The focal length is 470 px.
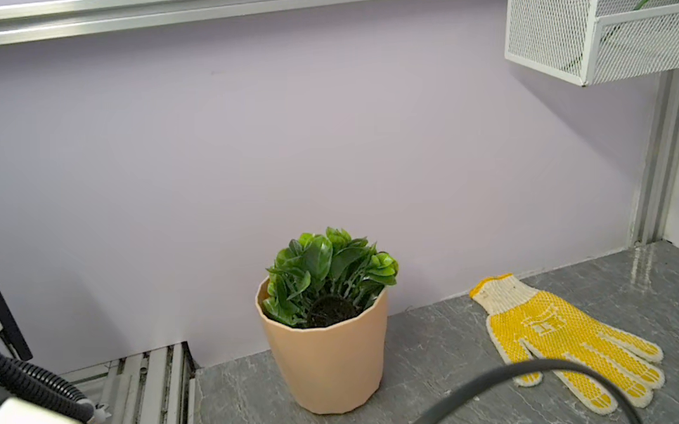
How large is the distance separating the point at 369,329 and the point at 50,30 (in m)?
0.39

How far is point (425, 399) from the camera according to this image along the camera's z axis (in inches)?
19.80

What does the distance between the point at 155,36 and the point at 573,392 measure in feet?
1.81

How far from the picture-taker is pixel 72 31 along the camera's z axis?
0.45 meters

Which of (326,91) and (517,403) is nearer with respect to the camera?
(517,403)

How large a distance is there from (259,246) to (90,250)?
0.19m

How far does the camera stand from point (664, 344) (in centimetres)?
52.5

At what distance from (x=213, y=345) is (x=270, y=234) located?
0.17 metres

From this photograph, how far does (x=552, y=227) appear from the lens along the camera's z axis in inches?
27.67

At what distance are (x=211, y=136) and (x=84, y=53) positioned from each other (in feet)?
0.46

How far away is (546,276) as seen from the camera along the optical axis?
661mm

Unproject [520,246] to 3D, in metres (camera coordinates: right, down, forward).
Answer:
(0.274, 0.048, 0.700)

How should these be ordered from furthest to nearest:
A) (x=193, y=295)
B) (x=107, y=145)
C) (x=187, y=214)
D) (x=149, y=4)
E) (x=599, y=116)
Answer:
(x=599, y=116)
(x=193, y=295)
(x=187, y=214)
(x=107, y=145)
(x=149, y=4)

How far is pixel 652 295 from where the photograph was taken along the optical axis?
59.8cm

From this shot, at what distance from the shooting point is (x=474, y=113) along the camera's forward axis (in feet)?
1.99

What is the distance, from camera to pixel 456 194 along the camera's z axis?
642 mm

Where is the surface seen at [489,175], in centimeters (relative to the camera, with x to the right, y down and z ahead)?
(20.8, -4.6, 64.4)

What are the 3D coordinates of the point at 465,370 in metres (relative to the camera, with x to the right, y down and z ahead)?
(0.146, 0.170, 0.532)

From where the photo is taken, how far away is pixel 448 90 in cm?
58.7

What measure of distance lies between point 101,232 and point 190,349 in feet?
0.61

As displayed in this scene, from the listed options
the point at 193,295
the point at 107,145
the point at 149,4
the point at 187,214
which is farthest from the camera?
the point at 193,295

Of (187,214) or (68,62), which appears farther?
(187,214)

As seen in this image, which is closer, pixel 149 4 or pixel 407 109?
pixel 149 4
